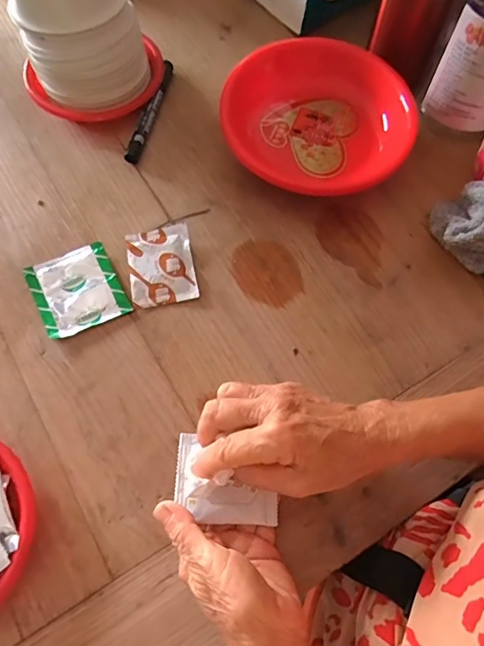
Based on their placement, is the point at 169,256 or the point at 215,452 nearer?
the point at 215,452

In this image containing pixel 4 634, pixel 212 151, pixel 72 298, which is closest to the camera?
pixel 4 634

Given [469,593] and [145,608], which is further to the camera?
[145,608]

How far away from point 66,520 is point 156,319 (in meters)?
0.176

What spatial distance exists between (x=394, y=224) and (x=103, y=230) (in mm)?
287

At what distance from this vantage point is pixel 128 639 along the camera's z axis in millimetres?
334

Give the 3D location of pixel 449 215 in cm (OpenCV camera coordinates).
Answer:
(20.2, -10.5, 44.3)

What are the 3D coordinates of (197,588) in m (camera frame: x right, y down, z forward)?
(-0.028, 0.166, 0.293)

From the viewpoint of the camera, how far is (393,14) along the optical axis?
0.456m

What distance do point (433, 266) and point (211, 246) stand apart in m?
0.215

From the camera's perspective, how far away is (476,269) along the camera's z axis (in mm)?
431

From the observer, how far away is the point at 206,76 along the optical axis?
20.75 inches

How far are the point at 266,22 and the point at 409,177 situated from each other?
0.889 feet

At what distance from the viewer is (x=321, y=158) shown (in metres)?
0.470

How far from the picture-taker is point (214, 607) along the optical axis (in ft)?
0.929

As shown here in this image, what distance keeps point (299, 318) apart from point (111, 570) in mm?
251

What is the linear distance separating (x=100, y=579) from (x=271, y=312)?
25.1 centimetres

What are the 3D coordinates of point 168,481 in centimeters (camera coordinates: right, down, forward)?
(-5.8, 12.5, 37.0)

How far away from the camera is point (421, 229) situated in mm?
459

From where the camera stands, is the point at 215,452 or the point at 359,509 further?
the point at 359,509

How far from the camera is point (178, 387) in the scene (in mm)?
400

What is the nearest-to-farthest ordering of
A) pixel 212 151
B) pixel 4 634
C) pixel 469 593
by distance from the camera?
pixel 469 593
pixel 4 634
pixel 212 151

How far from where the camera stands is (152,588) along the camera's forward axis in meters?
0.345
